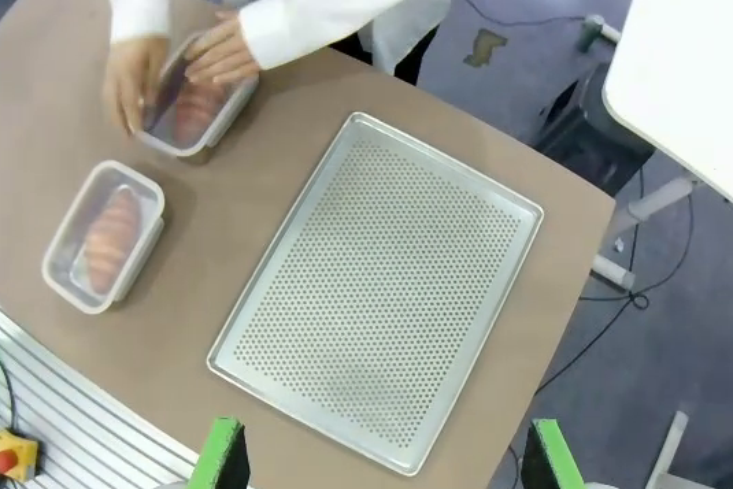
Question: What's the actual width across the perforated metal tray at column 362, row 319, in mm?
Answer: 308 mm, roughly.

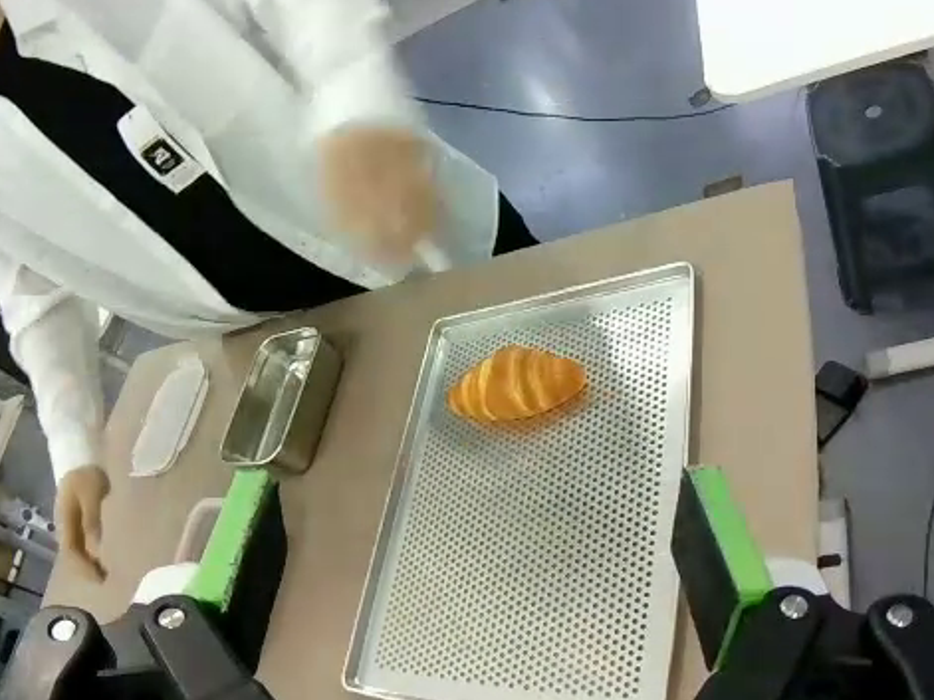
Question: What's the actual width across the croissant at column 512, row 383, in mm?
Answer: 67 mm, roughly.

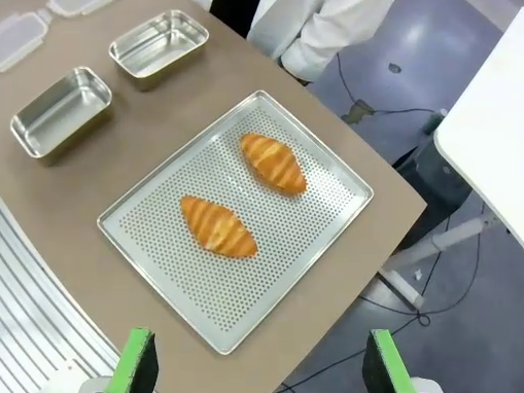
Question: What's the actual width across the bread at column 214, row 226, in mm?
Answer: 70 mm, roughly.

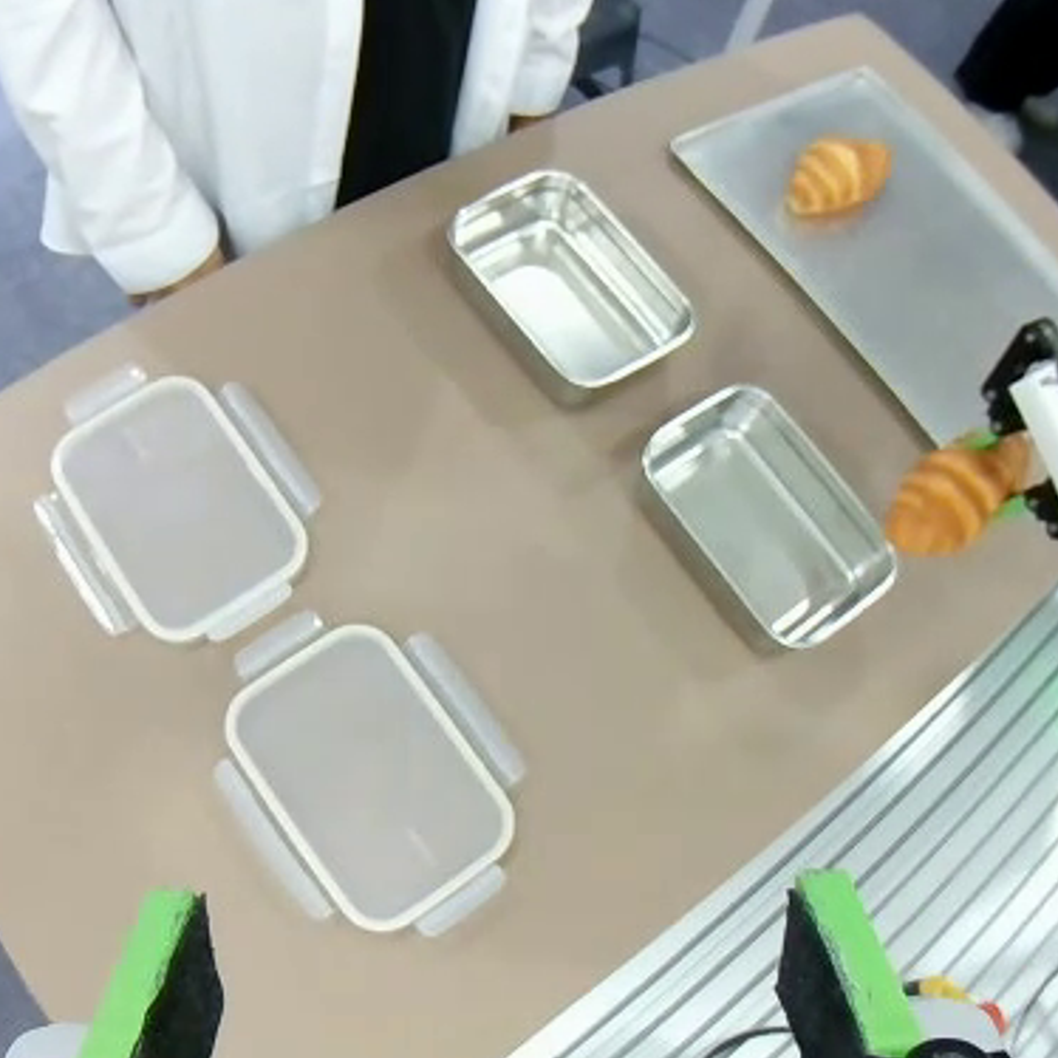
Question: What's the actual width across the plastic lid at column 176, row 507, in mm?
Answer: 135 mm, roughly.

